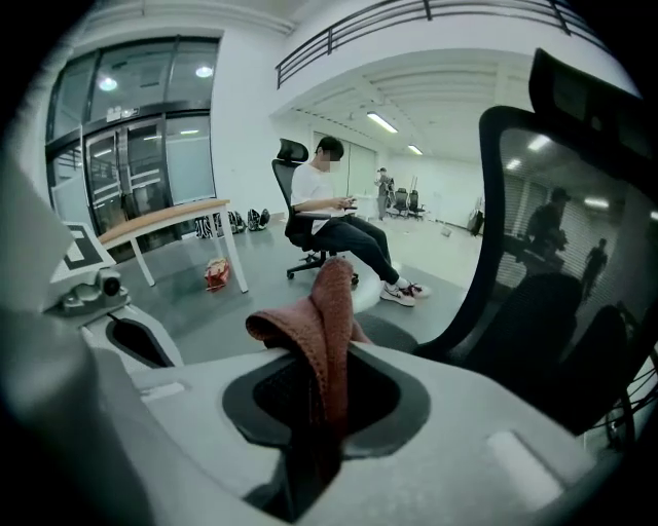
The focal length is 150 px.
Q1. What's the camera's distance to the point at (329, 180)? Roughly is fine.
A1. 1.1 m

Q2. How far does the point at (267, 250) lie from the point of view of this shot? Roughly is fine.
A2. 2.0 m

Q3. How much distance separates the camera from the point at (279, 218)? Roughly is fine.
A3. 3.4 m

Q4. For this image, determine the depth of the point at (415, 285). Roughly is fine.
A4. 1.1 m

